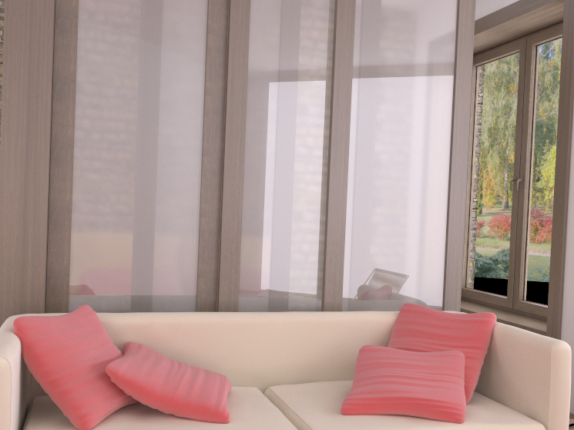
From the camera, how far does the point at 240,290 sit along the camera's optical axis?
343cm

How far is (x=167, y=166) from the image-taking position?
3.36 metres

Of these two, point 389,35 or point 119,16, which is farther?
point 389,35

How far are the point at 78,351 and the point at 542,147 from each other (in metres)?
4.02

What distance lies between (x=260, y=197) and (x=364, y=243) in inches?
23.7

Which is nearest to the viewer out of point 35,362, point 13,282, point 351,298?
point 35,362

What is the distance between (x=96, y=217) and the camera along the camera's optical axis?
3.27 m

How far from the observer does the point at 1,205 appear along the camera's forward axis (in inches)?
120

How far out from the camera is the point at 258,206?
345 cm

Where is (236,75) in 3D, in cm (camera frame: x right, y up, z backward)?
(-25, 68, -339)

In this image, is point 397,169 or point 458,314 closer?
point 458,314

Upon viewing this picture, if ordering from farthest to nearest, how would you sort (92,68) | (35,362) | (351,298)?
(351,298) > (92,68) > (35,362)

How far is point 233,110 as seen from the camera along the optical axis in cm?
339

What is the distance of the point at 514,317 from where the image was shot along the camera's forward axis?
17.4 ft

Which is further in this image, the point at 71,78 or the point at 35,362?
the point at 71,78

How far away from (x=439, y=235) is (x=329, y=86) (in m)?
1.00

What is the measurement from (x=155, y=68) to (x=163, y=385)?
5.11 feet

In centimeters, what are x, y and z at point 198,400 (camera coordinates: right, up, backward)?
(-33, -69, -255)

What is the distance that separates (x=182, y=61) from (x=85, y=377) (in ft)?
5.28

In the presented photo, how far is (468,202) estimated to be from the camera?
6298mm

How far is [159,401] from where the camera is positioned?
252 centimetres

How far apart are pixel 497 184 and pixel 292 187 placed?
297cm

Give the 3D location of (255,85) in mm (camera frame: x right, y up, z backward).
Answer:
(-156, 647, -3434)
